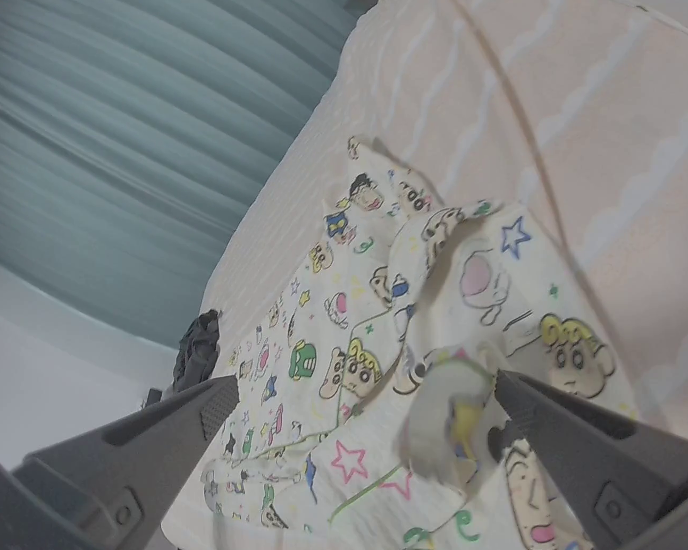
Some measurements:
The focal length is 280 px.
Could you tell me how far apart the spot at column 355, row 76 and the spot at column 344, row 321 really are? Answer in a sentence. -> The vector from the spot at column 355, row 76 to the spot at column 344, row 321 has a length of 501 mm.
What's nearer the camera in this picture, the spot at column 344, row 321 or the spot at column 142, row 41? Answer in a sentence. -> Of the spot at column 344, row 321 and the spot at column 142, row 41, the camera is closer to the spot at column 344, row 321.
Tell me: the spot at column 592, row 256 or the spot at column 226, row 55, which is nearer the camera? Answer in a sentence. -> Of the spot at column 592, row 256 and the spot at column 226, row 55, the shallower in depth is the spot at column 592, row 256.
What's the depth to the spot at column 463, row 169? Answer in a sentence. -> In camera coordinates, the spot at column 463, row 169 has a depth of 205 mm.
